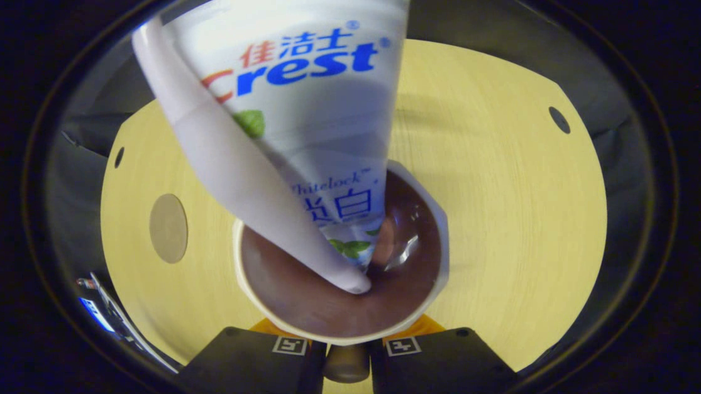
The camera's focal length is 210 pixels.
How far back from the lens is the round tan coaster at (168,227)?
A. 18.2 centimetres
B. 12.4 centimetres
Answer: A
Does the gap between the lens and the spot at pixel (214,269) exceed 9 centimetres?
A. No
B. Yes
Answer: B
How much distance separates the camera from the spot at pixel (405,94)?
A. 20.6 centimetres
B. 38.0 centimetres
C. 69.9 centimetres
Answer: A
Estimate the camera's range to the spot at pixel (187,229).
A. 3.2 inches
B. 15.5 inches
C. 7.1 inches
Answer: C
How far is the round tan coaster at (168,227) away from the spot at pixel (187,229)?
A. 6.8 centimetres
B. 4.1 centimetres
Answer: B
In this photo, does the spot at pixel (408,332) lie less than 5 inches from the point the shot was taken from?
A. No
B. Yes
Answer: B
